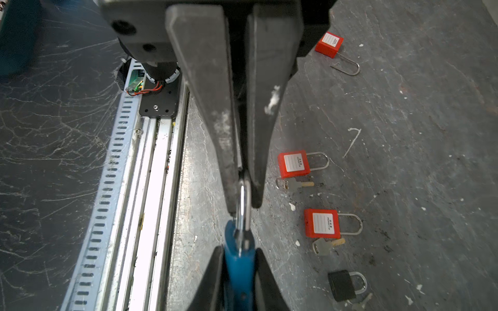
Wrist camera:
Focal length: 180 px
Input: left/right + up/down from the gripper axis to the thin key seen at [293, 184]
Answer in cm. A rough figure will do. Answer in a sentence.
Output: To center the thin key seen at [293, 184] on the tool axis, the gripper moves 10 centimeters right and 9 centimeters down.
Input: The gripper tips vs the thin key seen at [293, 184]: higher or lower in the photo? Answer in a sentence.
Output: In the photo, the gripper tips appear lower than the thin key seen at [293, 184].
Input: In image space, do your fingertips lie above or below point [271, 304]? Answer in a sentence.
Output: In the frame, the fingertips are above point [271, 304].
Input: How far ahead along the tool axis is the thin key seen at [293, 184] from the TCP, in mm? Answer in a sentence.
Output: The approach depth from the fingertips to the thin key seen at [293, 184] is about 185 millimeters.
